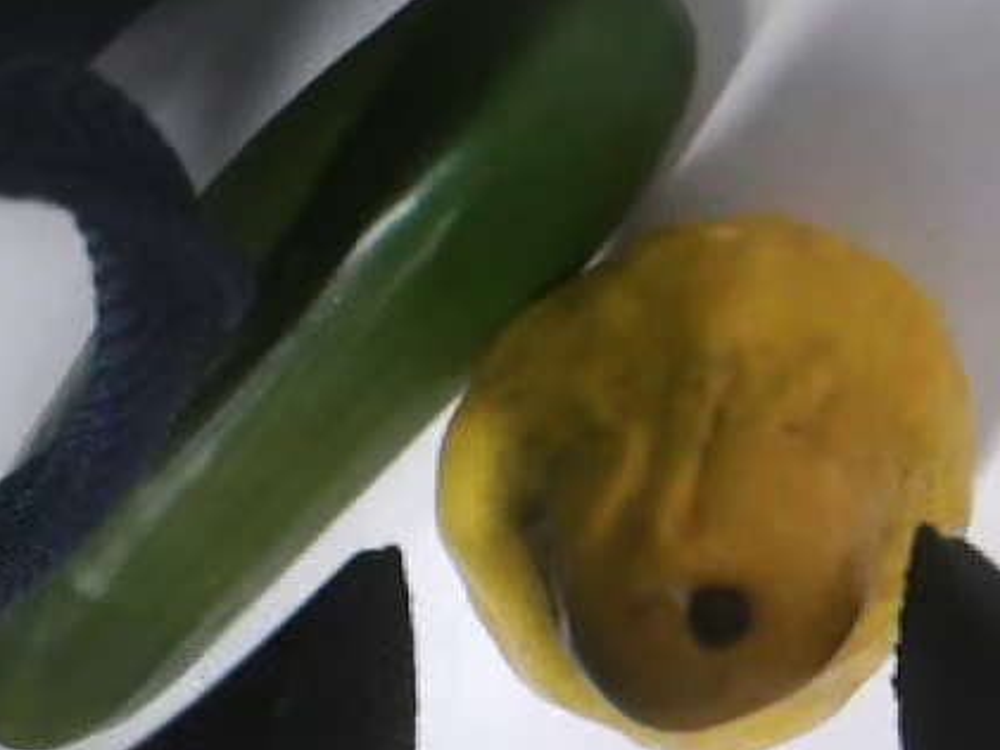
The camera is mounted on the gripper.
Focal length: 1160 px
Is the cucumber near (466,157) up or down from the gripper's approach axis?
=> Up.
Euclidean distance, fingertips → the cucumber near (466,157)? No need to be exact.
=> Roughly 6 centimetres.
